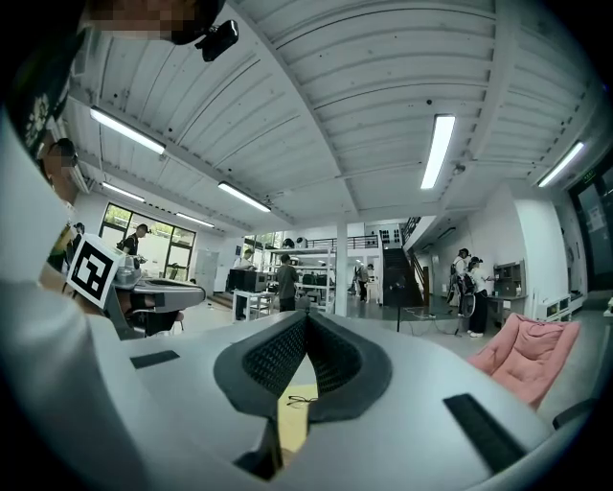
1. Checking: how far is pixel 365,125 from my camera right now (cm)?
138
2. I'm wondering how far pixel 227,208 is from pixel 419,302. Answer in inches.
257
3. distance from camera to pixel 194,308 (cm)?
336
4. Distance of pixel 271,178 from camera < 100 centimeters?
no
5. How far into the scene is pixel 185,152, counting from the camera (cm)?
172
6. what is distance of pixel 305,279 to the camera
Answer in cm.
326
